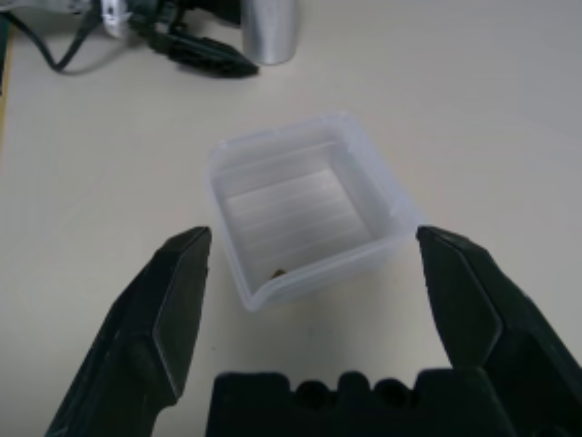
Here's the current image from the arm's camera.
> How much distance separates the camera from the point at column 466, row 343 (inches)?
3.5 in
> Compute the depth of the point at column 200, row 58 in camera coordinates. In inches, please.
12.2 in
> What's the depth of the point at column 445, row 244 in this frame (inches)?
4.1 in
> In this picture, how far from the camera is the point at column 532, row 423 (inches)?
2.8 in
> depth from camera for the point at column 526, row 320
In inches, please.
2.9 in
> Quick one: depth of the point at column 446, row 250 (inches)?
4.1 in
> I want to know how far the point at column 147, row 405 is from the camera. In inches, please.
3.3 in
